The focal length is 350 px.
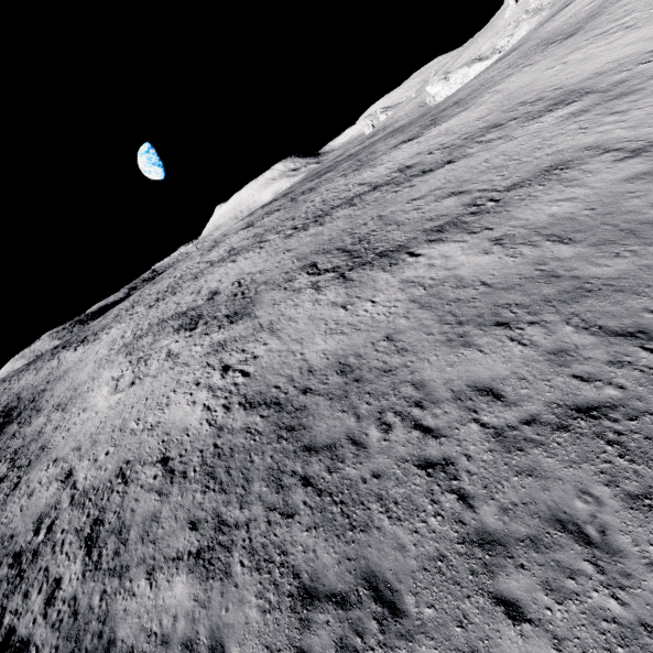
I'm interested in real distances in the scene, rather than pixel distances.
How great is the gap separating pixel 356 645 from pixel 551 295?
1147 cm

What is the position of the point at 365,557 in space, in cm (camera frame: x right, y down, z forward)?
(89, 532, 831)

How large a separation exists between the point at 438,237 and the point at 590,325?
1060cm

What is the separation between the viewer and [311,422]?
12.8m

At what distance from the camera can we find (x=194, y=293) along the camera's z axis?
41.4 meters

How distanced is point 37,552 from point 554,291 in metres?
22.5

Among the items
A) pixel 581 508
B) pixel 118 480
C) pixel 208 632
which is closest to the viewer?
pixel 581 508

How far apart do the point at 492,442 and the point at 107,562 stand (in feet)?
42.9

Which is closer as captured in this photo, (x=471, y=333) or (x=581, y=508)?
(x=581, y=508)

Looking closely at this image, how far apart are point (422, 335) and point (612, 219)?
890 centimetres

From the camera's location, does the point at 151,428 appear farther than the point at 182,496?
Yes

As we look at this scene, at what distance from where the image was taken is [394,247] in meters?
21.5

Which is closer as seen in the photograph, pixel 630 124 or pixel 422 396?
pixel 422 396

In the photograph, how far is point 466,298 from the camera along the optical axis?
46.6 feet

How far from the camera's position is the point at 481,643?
6314 mm

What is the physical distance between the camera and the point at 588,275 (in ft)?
39.7

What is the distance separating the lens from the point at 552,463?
8.06 metres

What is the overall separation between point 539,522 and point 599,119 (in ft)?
82.1

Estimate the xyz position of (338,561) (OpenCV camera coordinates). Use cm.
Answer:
(29, 554, 853)

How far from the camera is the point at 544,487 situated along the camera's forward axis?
305 inches

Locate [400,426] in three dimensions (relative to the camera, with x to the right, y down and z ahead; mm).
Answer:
(2238, 3019, 10786)

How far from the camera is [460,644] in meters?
6.42

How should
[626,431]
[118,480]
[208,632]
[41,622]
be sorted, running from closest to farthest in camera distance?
1. [626,431]
2. [208,632]
3. [41,622]
4. [118,480]
